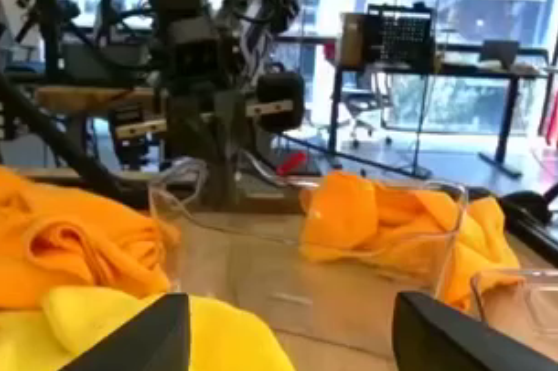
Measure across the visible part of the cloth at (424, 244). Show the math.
Physical size ~ 21.9 cm
Endpoints: (303, 223), (516, 261)
Size in pixels = sqrt((516 - 303)**2 + (261 - 223)**2) = 216 px
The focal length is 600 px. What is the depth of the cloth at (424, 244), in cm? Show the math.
Distance = focal length * physical size / size in pixels = 600 * 21.9 / 216 = 60.8 cm
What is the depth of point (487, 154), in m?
4.222
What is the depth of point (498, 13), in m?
3.985
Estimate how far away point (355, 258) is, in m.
0.622
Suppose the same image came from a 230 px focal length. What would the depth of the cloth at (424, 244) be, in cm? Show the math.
Distance = focal length * physical size / size in pixels = 230 * 21.9 / 216 = 23.3 cm
